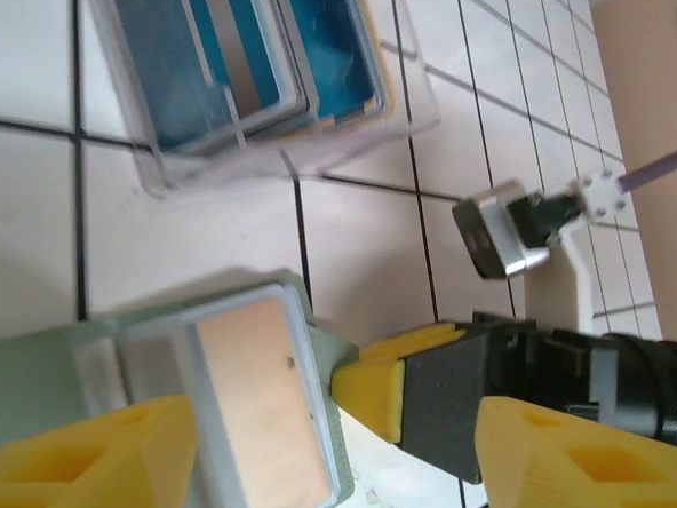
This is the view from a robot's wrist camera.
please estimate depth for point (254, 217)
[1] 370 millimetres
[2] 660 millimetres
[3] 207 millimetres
[3]
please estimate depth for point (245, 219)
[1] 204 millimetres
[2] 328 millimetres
[1]
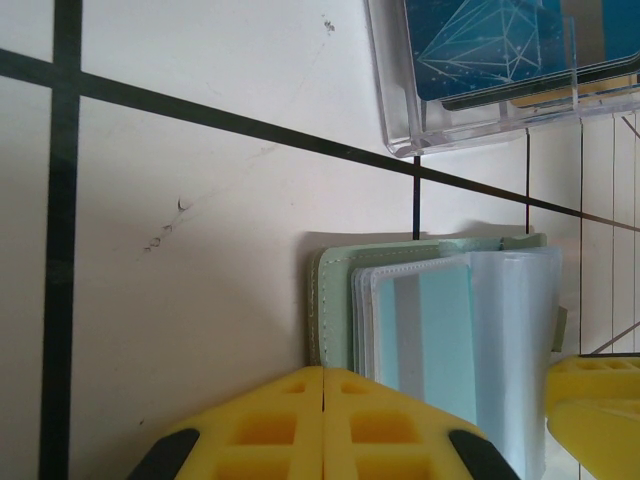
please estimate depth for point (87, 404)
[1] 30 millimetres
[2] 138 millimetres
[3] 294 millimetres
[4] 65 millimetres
[4]
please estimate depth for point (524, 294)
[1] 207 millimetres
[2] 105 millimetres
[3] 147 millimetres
[3]
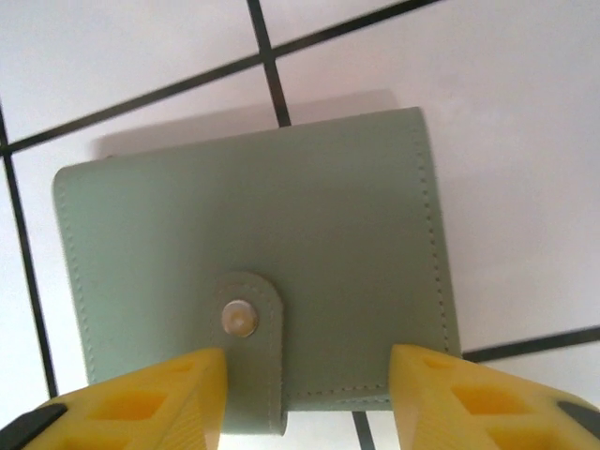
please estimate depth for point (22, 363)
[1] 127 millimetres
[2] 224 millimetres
[1]
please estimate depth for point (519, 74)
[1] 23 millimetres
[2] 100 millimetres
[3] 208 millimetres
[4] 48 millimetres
[2]
